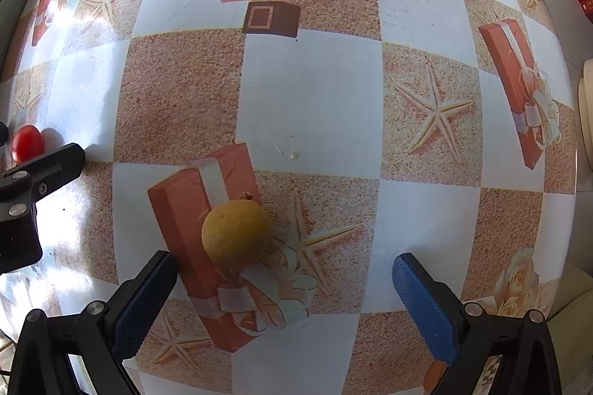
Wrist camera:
Judging by the image, how wide do you think the small yellow-brown round fruit at (238,226) is?
Answer: 32 mm
Distance of the small yellow-brown round fruit at (238,226) from the lens?
Answer: 102 mm
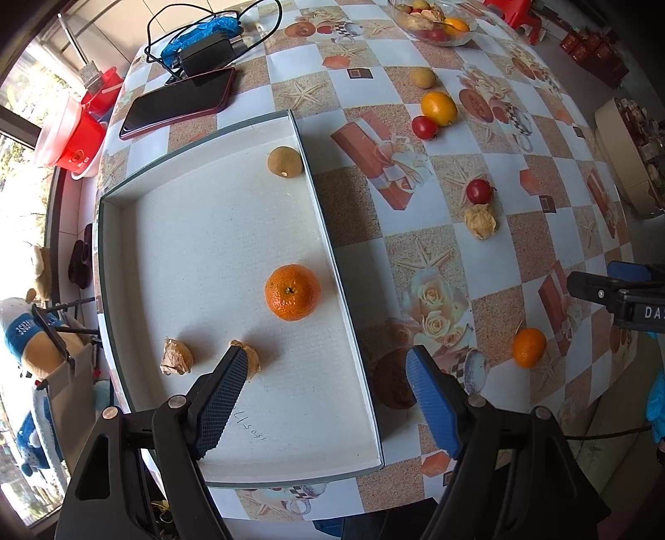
Judging by the image, how wide do you think the orange at (291,287) is?
Answer: 36 mm
Distance of the white tray at (195,233) from the lens?
Answer: 190 mm
